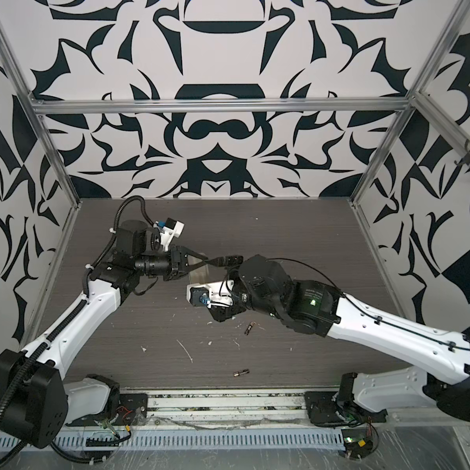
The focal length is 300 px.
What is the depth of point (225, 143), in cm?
107.2
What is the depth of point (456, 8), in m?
0.76
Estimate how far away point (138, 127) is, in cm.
101.8
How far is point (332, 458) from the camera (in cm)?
69.6
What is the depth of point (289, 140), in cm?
107.5
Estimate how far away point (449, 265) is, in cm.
80.4
